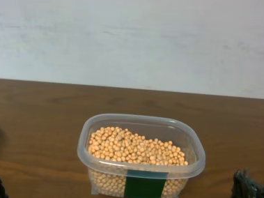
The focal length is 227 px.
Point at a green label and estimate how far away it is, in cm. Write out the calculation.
Location: (145, 188)
Edges: (126, 184), (163, 189)
Span in pixels = √((163 − 126)² + (189 − 184)²) = 37 px
Actual span ≈ 4.5 cm
Distance = focal length × actual span / span in pixels = 227 × 4.5 / 37 = 27.6 cm
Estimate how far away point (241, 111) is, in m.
0.525
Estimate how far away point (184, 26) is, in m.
0.522
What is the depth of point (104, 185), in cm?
28.5
